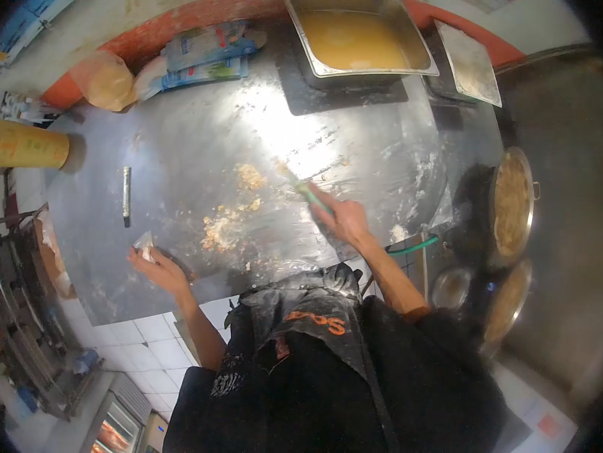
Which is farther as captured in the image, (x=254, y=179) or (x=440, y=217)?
(x=440, y=217)

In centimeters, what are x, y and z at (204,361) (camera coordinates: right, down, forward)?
(-19.4, 27.2, 37.9)

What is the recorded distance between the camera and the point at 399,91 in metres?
0.549

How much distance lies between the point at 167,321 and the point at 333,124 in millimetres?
1650

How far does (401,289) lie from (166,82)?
2.203ft

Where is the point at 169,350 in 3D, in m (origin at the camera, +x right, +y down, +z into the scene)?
(-1.070, 1.015, 1.464)

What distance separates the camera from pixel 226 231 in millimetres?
500

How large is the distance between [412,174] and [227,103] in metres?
0.518

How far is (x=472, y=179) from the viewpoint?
2.857 ft

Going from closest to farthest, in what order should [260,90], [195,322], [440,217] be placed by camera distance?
1. [195,322]
2. [260,90]
3. [440,217]

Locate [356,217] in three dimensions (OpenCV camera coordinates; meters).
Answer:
(0.116, -0.018, 0.475)

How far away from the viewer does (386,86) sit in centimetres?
53.5

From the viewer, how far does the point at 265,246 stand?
20.81 inches

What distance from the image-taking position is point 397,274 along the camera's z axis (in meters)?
0.404

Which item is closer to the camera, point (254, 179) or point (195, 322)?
point (195, 322)

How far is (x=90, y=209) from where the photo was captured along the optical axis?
1.403ft

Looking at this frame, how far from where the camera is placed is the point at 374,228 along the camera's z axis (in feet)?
1.880

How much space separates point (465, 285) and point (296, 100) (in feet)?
3.479

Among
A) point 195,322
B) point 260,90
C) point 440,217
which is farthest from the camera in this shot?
point 440,217

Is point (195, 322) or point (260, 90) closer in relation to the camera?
point (195, 322)

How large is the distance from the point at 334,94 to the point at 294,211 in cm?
31.3

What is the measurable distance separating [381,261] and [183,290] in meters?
0.417

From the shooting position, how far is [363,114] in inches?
21.14
